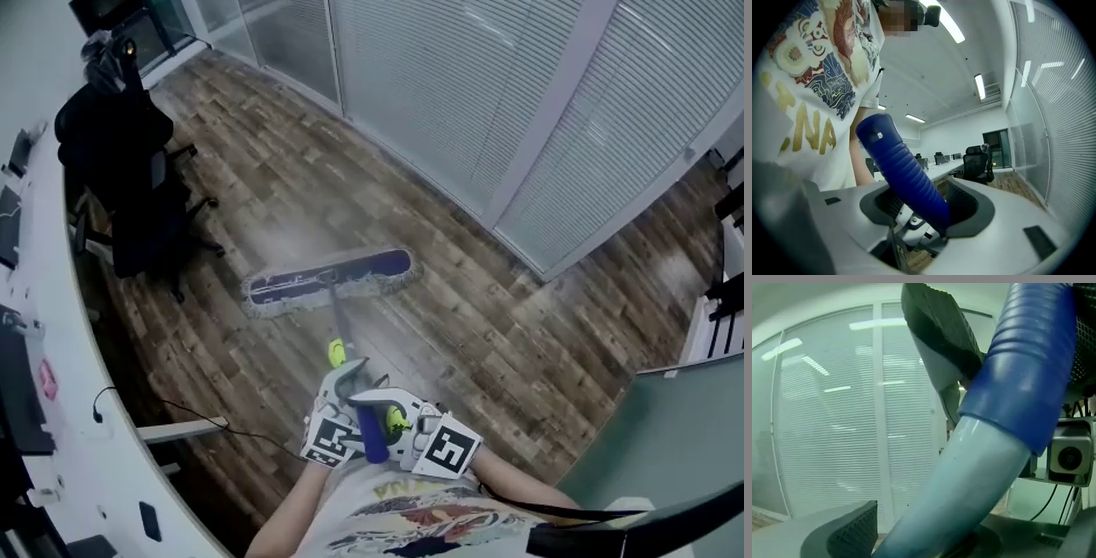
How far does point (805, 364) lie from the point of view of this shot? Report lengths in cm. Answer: It's about 98.8 centimeters away.
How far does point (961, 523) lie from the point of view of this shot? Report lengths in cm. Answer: It's about 5.9 centimeters away.
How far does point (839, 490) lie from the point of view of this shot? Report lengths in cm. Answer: It's about 97.2 centimeters away.
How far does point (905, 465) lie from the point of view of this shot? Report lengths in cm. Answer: It's about 111.6 centimeters away.
